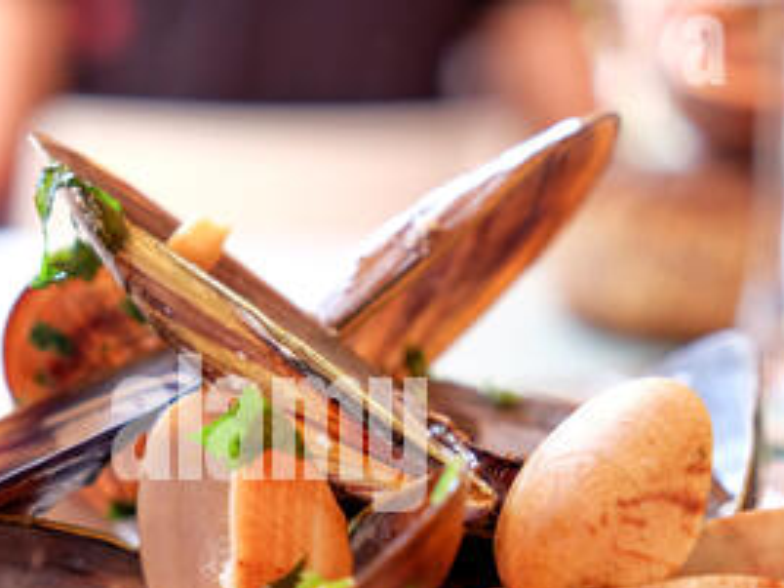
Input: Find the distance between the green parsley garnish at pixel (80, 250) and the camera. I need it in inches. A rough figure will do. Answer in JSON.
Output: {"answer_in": 13}
